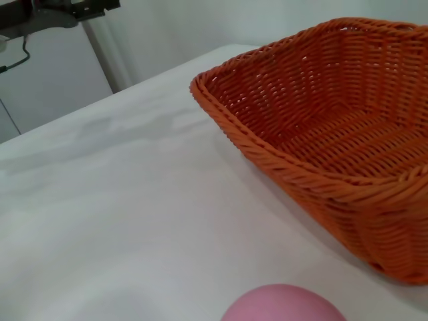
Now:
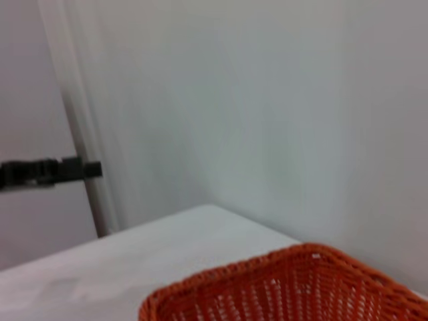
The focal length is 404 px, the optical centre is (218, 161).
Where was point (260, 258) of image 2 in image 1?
[290, 38]
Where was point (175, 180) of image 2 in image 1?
[189, 21]
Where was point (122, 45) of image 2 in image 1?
out of view
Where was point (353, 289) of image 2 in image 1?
[379, 47]
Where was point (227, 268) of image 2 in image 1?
[259, 50]
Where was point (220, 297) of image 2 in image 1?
[257, 75]
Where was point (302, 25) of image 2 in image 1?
out of view
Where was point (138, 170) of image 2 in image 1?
[148, 23]
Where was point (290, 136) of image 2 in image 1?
out of view
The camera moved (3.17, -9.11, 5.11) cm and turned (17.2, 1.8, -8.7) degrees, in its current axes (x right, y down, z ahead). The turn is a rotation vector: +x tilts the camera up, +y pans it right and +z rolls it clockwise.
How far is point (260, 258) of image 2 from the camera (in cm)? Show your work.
In image 1: (290, 38)
Lens distortion: small
With the camera's turn undone = (290, 38) rotated by (-17.2, -1.8, 8.7) degrees = (282, 173)
Disparity in y = 173 - 258 = -85 px
Pixels from centre = 173 - 161 = 12 px
Depth = (focal length · move down - pixels from centre · move ahead) / disparity = (404 · (-9.11) - 12 · 5.11) / (-85) = (-3680.44 - 61.32) / (-85) = -3741.76 / (-85) = 44.0 cm
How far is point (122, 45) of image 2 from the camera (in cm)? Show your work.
In image 1: out of view, so can't triangulate
Estimated depth ≈ 104.6 cm
